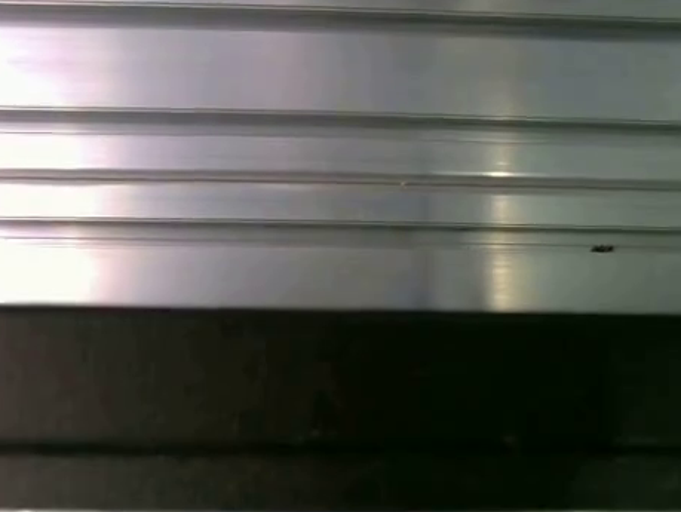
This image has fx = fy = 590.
the point at 239,88 z-depth = 217 mm
the point at 604,144 distance to camera = 226 mm
range to the point at 423,73 = 223 mm
the point at 107,226 observed depth = 212 mm
the point at 674,34 distance from the point at 604,144 = 50 mm
the point at 431,45 camera distance = 225 mm
the point at 674,34 depth from viewpoint = 232 mm
